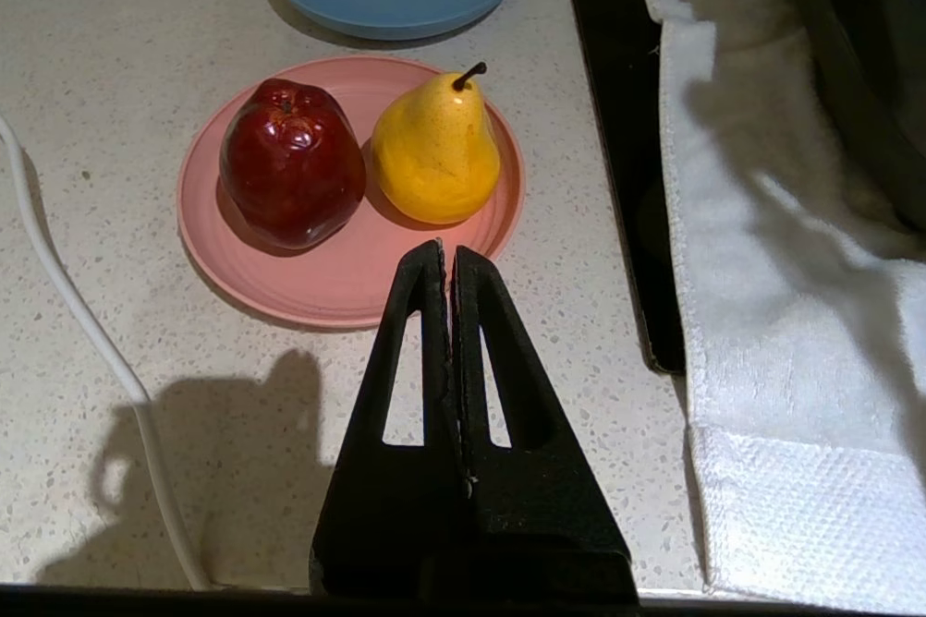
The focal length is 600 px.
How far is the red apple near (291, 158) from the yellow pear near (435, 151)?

approx 78 mm

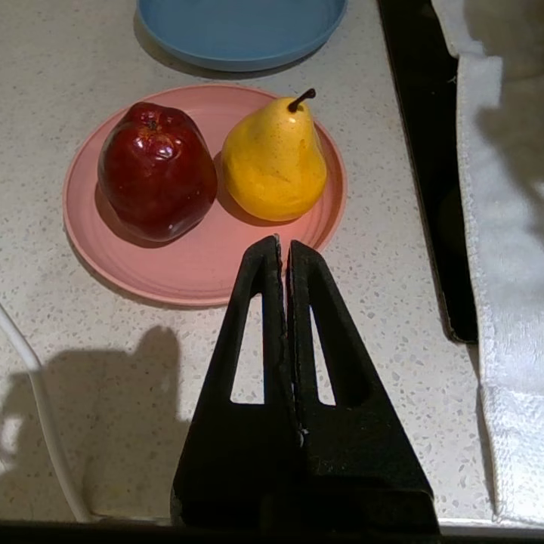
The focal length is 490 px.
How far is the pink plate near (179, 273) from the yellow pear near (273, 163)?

approx 94 mm

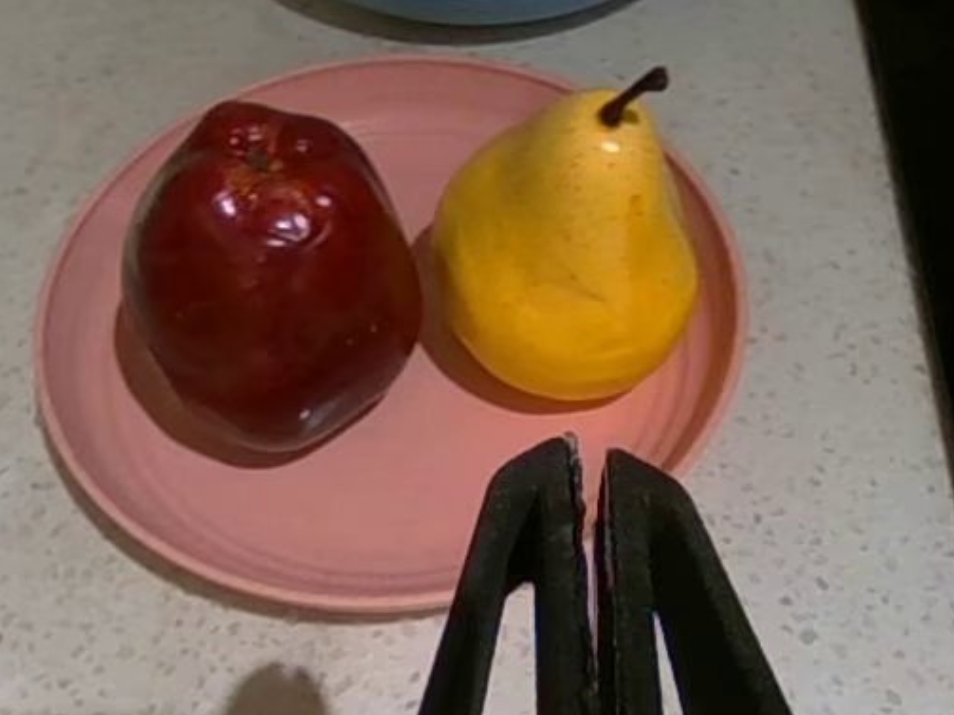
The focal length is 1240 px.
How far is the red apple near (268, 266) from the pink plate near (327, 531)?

approx 78 mm

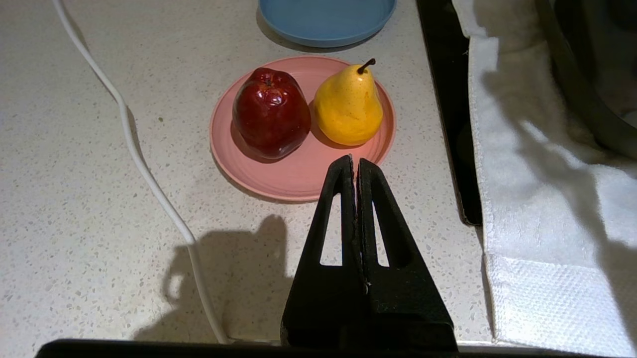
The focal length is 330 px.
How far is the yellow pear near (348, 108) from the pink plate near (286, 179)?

approx 94 mm

